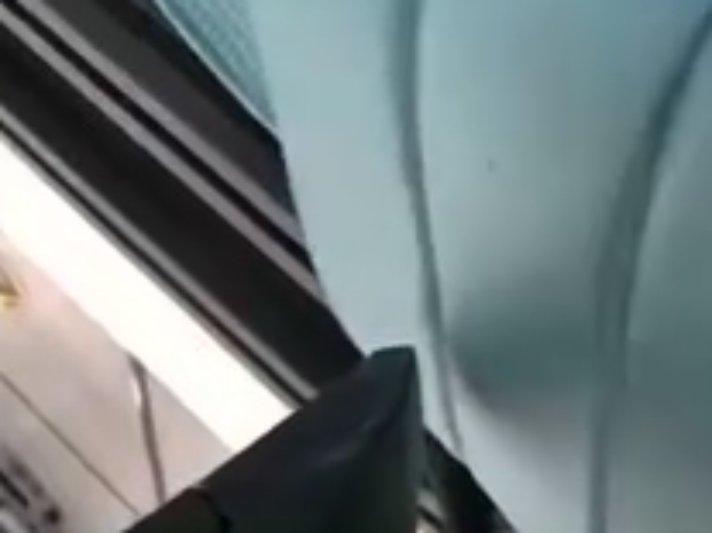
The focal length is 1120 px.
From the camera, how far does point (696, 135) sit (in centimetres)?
7.0

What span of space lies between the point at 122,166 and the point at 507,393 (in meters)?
0.174

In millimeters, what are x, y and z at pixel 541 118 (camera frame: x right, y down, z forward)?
(14, -11, 81)

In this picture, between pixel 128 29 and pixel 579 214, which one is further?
pixel 128 29

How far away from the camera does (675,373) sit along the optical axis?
81mm

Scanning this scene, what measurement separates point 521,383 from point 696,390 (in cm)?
2.3

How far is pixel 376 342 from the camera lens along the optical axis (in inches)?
5.00

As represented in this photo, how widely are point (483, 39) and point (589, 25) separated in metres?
0.011

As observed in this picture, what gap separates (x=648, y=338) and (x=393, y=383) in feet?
0.083

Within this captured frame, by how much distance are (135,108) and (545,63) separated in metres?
0.170

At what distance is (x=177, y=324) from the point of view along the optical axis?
0.986 ft

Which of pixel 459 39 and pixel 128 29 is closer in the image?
pixel 459 39

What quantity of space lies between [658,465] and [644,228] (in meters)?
0.022

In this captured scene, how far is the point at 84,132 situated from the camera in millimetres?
267

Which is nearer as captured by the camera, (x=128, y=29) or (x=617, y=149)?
(x=617, y=149)

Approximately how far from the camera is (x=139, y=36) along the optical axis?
0.747 feet

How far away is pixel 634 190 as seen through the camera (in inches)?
3.01

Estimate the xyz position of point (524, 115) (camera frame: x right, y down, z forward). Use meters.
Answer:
(0.013, -0.011, 0.083)

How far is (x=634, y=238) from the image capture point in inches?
3.09

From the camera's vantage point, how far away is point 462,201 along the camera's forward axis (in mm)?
94

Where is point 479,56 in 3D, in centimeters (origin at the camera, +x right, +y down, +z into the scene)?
(1.0, -1.6, 8.4)
